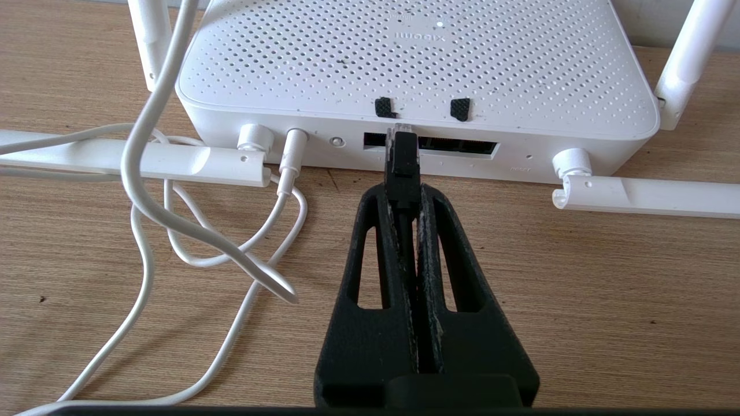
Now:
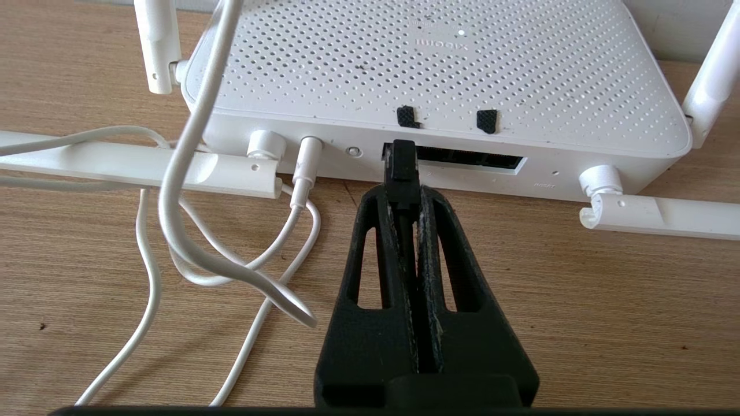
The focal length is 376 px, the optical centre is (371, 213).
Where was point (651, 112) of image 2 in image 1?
[621, 96]
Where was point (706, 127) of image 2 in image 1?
[678, 109]
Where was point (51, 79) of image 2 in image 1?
[55, 74]
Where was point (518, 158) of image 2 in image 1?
[492, 144]
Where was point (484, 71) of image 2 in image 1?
[459, 62]
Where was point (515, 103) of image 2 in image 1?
[489, 91]
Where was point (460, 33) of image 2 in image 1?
[438, 25]
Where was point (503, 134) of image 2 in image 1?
[475, 121]
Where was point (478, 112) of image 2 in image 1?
[452, 101]
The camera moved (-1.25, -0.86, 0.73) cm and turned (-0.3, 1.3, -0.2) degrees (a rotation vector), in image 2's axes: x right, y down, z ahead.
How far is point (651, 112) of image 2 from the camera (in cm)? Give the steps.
Same point in image 1: (621, 96)
Lens distortion: small
With the camera's turn undone = (621, 96) rotated by (0.3, -1.3, 0.2) degrees = (610, 96)
Parallax in x = 610 - 651 = -41 px
Pixels from centre = 610 - 371 = 239 px
Depth = (focal length · move right - pixels from centre · move ahead) / parallax = (376 · (-1.25) - 239 · 0.73) / (-41) = (-470 - 174.47) / (-41) = -644.47 / (-41) = 15.7 cm
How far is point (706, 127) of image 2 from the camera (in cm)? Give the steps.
Same point in image 1: (678, 109)
Lens distortion: small
With the camera's turn undone = (678, 109) rotated by (0.3, -1.3, 0.2) degrees = (665, 110)
Parallax in x = 665 - 706 = -41 px
Pixels from centre = 665 - 371 = 294 px
Depth = (focal length · move right - pixels from centre · move ahead) / parallax = (376 · (-1.25) - 294 · 0.73) / (-41) = (-470 - 214.62) / (-41) = -684.62 / (-41) = 16.7 cm
